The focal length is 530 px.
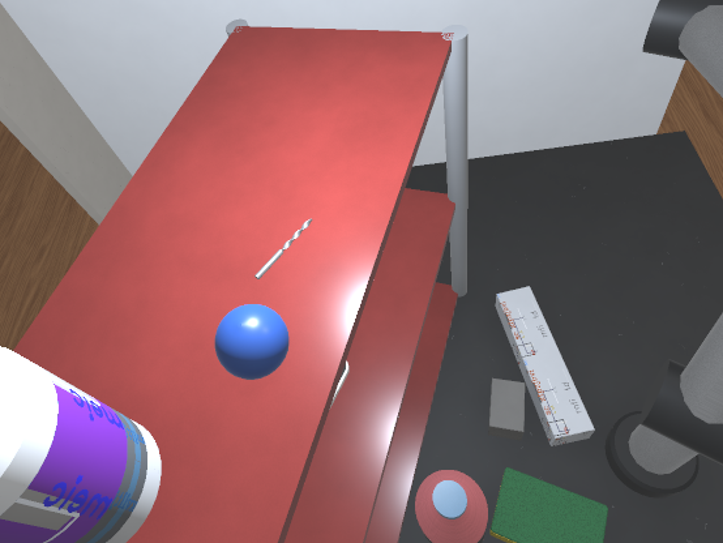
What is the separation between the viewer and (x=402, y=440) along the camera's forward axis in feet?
2.278

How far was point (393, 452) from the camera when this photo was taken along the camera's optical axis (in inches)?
27.11

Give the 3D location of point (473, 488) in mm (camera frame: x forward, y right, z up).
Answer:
(538, 105, -207)

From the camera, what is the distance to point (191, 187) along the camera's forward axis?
382 mm

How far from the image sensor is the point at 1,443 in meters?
0.181

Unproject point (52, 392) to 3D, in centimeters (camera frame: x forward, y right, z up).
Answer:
(20.8, -12.3, -4.8)

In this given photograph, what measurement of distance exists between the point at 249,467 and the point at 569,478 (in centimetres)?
50.3

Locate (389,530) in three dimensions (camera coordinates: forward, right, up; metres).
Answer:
(0.646, 0.030, -0.297)

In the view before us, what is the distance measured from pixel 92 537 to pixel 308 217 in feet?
0.681

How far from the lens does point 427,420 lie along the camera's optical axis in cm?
70.6

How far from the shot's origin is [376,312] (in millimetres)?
549

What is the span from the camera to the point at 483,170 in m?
0.907

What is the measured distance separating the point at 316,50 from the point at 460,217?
0.888 feet

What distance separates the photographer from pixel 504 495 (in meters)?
0.620

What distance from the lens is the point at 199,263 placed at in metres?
0.345
